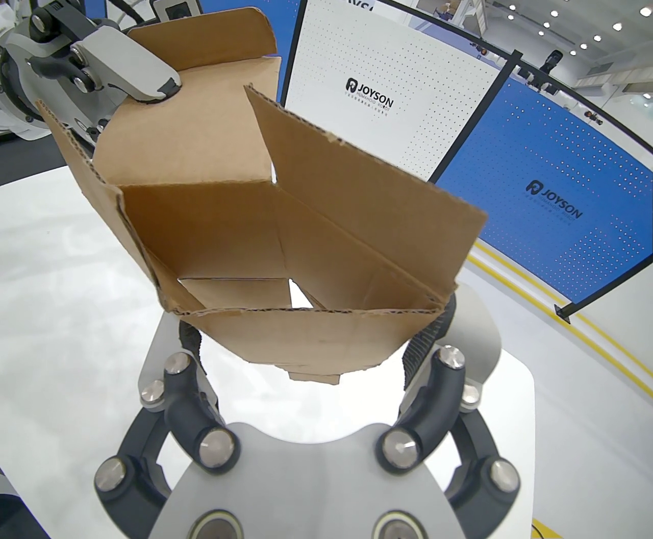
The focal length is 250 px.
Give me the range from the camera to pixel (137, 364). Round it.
29 cm
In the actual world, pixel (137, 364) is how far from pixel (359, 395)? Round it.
29 cm
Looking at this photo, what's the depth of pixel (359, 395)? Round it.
36 cm
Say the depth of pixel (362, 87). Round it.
153 cm
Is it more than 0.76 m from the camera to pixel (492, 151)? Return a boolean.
true
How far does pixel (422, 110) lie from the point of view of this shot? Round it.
150 cm
